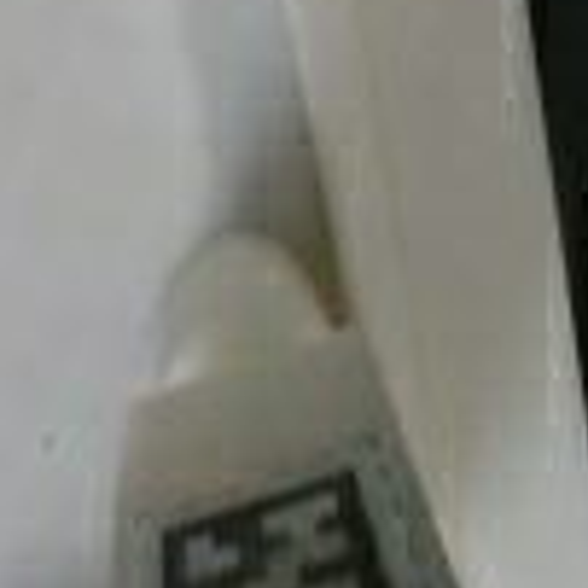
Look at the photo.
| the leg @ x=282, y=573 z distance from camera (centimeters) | 8.5 |
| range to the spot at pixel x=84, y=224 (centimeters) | 14.1 |
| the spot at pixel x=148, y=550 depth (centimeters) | 9.1 |
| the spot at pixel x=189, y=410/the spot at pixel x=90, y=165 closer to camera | spot at pixel x=189, y=410 |
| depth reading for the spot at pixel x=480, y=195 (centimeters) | 12.5 |
